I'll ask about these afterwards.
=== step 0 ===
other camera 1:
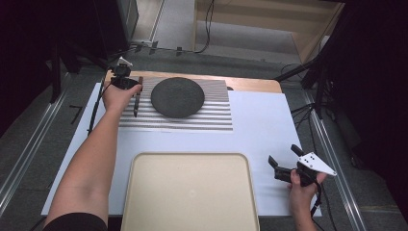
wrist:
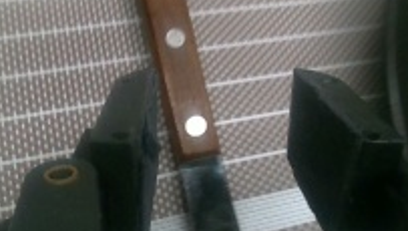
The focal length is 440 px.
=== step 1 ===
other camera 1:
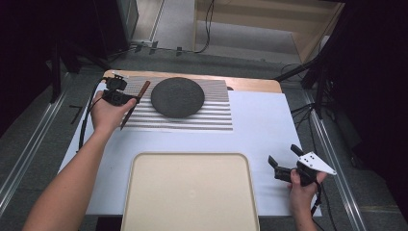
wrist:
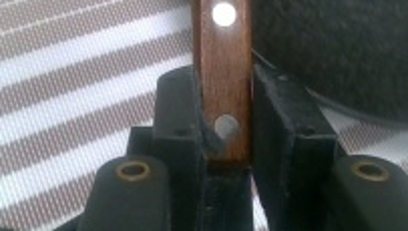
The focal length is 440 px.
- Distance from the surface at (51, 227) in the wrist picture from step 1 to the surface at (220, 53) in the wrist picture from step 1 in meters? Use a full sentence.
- The direct distance between the surface at (220, 53) in the wrist picture from step 1 and the surface at (51, 227) in the wrist picture from step 1 works out to 0.100 metres.
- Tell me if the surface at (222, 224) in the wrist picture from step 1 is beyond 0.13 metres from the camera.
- No.
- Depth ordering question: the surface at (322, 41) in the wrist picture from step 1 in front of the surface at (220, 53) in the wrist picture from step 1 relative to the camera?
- No.
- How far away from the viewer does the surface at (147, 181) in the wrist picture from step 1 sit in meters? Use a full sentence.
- The camera depth at the surface at (147, 181) in the wrist picture from step 1 is 0.071 metres.
